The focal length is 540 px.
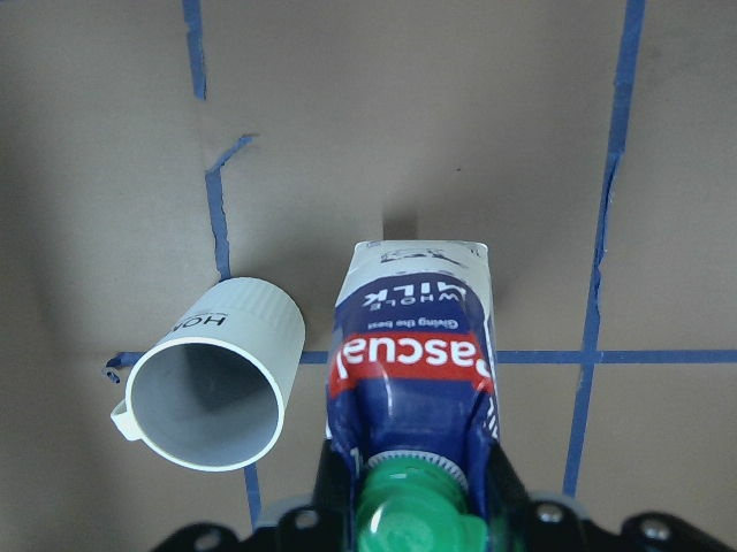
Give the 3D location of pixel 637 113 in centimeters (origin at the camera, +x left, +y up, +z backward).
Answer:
(-15.3, 9.4, -30.7)

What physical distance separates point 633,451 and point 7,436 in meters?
0.475

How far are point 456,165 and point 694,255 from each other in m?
0.162

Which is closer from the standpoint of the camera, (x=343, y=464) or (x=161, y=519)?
(x=343, y=464)

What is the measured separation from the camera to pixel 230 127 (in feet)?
1.055

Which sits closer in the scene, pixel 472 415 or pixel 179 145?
pixel 472 415

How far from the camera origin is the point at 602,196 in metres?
0.325

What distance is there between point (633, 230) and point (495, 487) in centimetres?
25.6

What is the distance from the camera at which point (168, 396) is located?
314 mm

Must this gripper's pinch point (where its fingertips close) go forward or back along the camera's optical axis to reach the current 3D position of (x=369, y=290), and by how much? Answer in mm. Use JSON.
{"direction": "forward", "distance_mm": 31}

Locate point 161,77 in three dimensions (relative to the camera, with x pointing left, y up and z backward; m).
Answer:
(0.122, 0.116, -0.313)

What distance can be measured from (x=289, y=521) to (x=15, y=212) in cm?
33.3

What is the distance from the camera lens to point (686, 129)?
0.309 meters

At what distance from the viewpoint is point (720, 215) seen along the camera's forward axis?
0.326 metres

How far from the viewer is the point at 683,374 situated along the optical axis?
1.200ft

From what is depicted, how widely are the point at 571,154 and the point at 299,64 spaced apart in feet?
0.549

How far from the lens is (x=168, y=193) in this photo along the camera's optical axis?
0.338 meters

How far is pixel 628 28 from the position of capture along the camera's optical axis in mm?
292

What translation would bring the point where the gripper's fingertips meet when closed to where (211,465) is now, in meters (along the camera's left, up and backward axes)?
(0.099, -0.046, -0.134)

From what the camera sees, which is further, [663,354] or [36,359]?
[36,359]

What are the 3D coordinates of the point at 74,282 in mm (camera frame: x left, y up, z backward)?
(202, -4, -363)

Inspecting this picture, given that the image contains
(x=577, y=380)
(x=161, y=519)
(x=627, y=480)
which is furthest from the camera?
(x=161, y=519)

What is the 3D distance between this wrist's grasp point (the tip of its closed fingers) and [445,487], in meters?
0.021

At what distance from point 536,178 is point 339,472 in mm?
242

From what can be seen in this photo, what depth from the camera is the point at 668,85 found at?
301 millimetres

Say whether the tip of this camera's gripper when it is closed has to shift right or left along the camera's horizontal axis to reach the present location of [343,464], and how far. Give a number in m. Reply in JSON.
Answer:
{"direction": "left", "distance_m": 0.019}

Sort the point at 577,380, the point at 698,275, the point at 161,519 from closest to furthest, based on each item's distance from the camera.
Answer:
the point at 698,275 → the point at 577,380 → the point at 161,519
